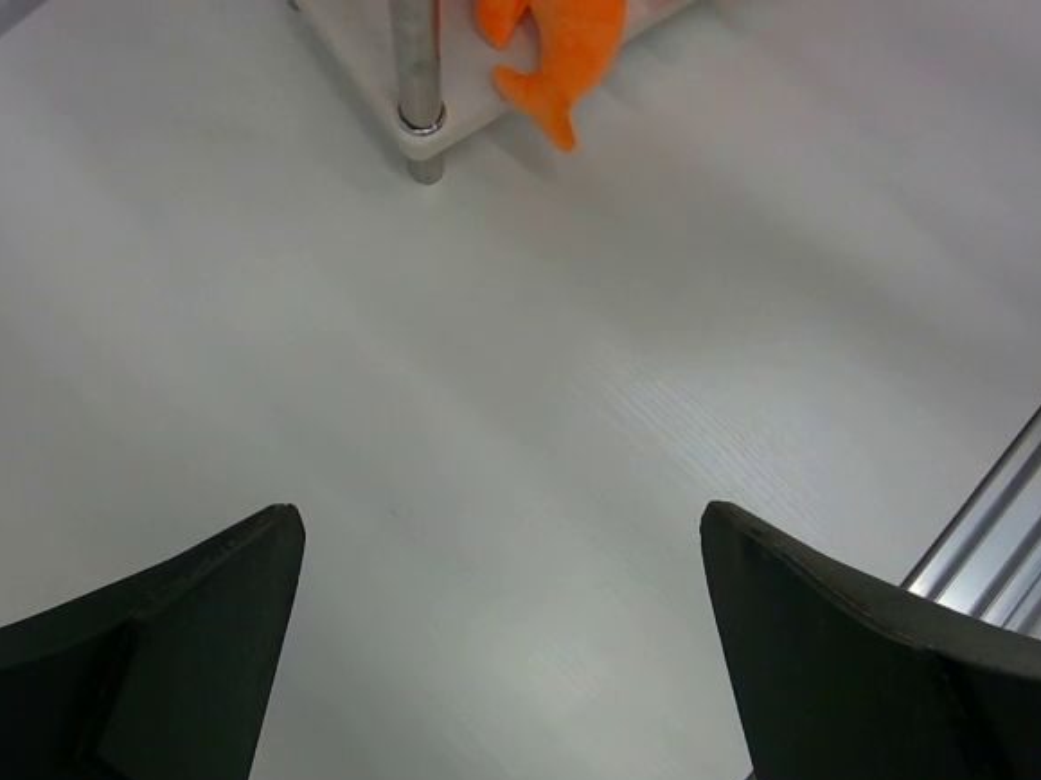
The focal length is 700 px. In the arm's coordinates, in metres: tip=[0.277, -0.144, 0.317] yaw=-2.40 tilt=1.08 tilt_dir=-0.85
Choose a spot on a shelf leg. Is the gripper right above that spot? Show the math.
Shelf leg: at (423, 90)
Where the gripper would land: (483, 562)
Error right in the picture ≈ -0.037 m
Error up in the picture ≈ 0.252 m
Picture right, in the arm's axes = (cos(yaw), sin(yaw)) = (cos(-2.40), sin(-2.40)) = (-0.737, -0.675)
Picture up, in the arm's axes = (-sin(yaw), cos(yaw)) = (0.675, -0.737)
Move = error right × picture right + error up × picture up = -0.037 × (-0.737, -0.675) + 0.252 × (0.675, -0.737) = (0.197, -0.161) m
Goal = tip + move = (0.277, -0.144) + (0.197, -0.161) = (0.474, -0.305) m
Distance to move = √(0.197² + (-0.161)²) = 0.254 m
Lined up (within 0.02 m)? 0.254 ≥ 0.02, so no
